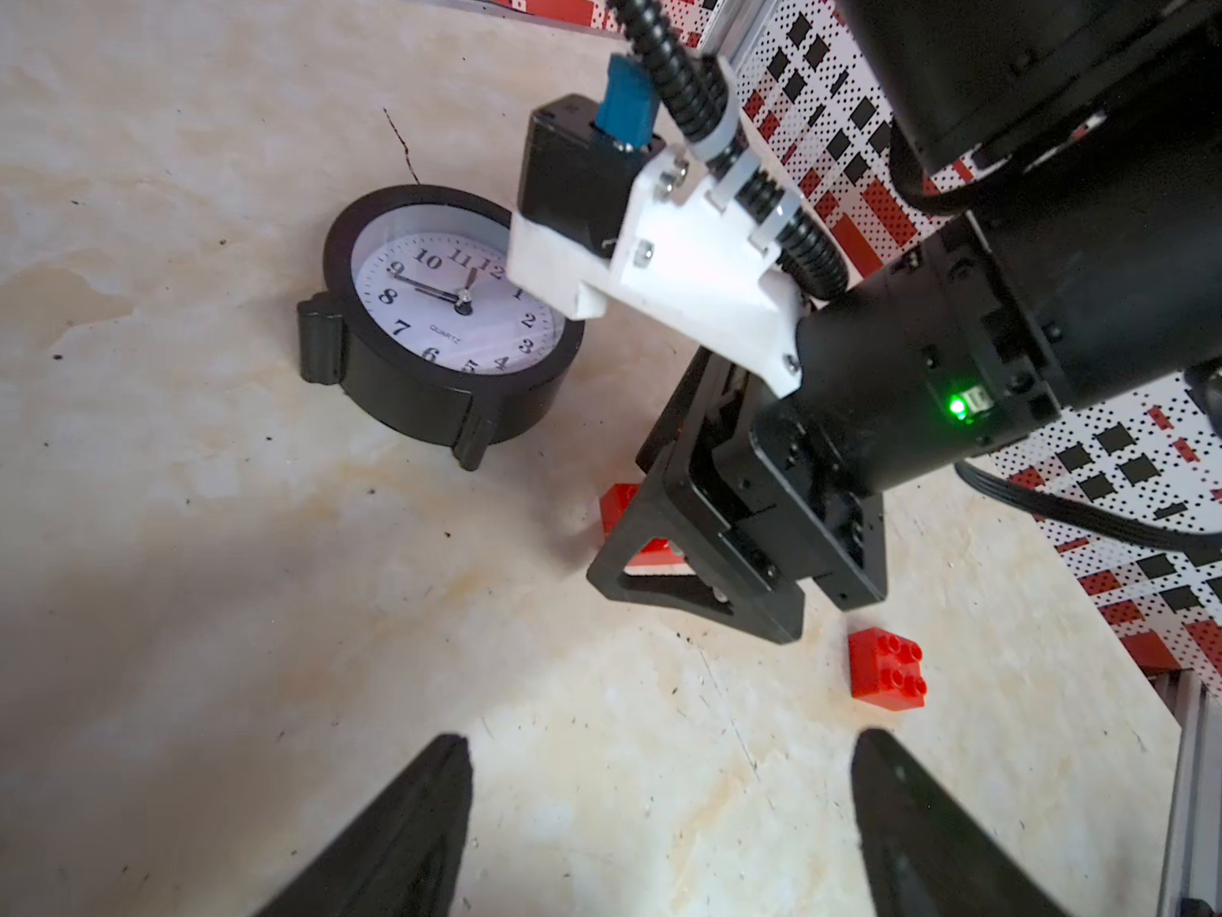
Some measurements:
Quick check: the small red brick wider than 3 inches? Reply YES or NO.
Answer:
NO
